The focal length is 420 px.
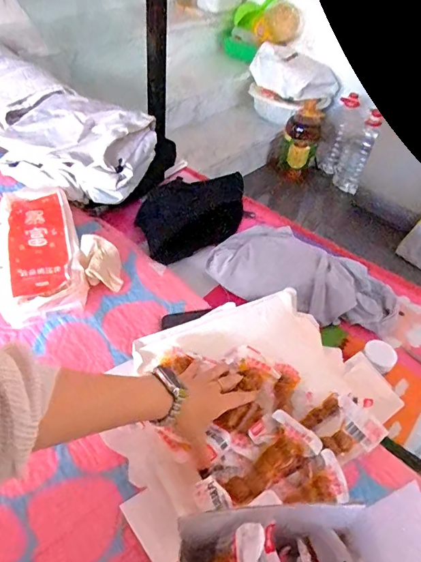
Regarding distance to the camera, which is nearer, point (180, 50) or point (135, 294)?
point (135, 294)

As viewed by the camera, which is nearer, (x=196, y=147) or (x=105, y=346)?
(x=105, y=346)

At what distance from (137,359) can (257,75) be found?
5.065ft

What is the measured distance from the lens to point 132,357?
0.641 meters

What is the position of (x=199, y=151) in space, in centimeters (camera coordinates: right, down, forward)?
(-4.5, -51.5, 165.2)

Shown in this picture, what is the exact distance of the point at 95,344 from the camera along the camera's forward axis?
652 mm

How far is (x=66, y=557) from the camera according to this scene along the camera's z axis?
1.642ft

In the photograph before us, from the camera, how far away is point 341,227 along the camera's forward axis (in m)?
1.888

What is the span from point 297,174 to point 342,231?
338mm

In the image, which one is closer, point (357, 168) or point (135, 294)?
point (135, 294)

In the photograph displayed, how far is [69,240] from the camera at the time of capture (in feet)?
2.394

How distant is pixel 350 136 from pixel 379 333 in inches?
45.67

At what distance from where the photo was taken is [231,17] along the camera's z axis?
1.760 m

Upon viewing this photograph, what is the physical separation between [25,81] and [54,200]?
1.943ft

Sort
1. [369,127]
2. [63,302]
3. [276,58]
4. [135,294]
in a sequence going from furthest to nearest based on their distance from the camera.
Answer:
[276,58], [369,127], [135,294], [63,302]

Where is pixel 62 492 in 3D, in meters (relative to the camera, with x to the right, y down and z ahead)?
(-0.185, 0.263, 0.519)

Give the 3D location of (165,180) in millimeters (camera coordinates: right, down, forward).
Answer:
(-107, -242, 1001)

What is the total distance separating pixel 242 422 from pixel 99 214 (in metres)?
0.550

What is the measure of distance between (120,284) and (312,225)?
1356 millimetres

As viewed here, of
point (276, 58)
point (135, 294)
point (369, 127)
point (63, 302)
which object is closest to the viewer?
point (63, 302)

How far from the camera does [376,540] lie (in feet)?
1.186

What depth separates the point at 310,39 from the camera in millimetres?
1954

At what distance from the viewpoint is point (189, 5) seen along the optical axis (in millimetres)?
1697
